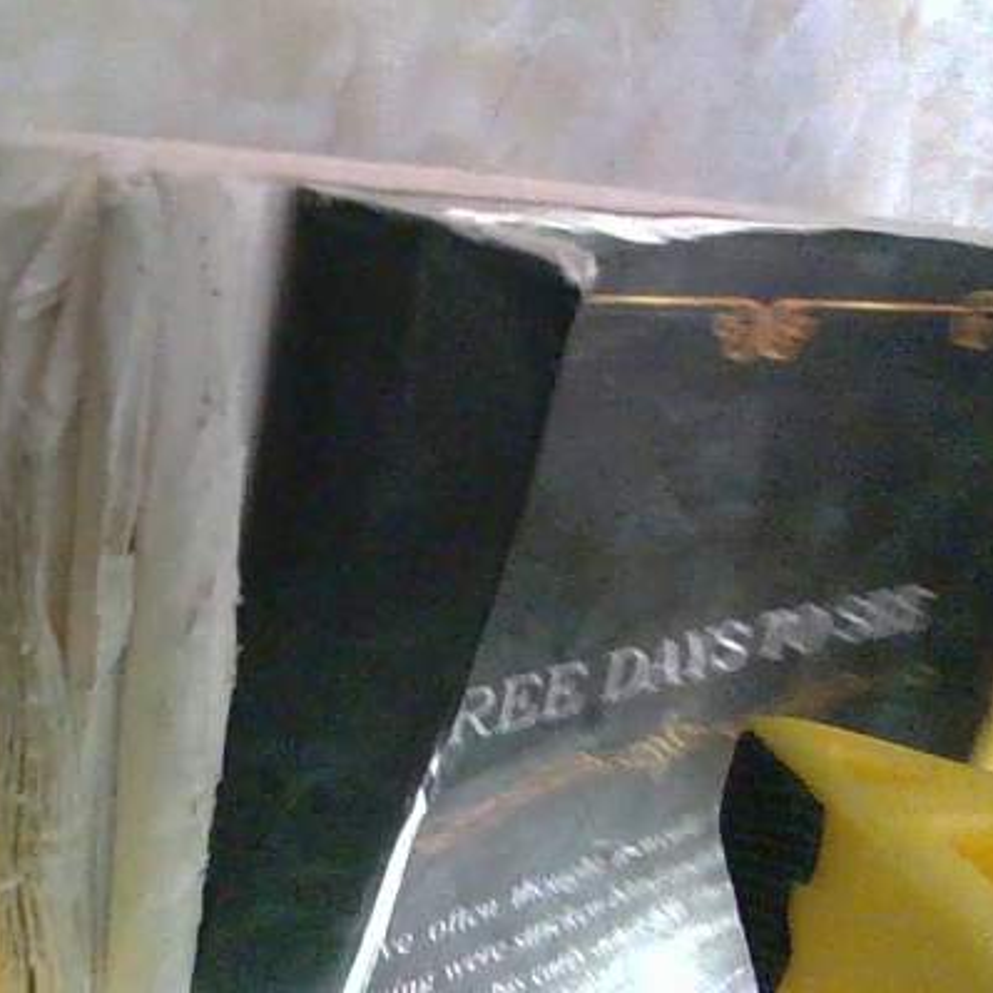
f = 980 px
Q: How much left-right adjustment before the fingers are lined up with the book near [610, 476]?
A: Roughly 21 mm right for the book near [610, 476].
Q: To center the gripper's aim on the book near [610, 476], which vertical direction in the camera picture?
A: Direction: up.
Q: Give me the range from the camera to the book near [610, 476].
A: Roughly 85 mm from the viewpoint.
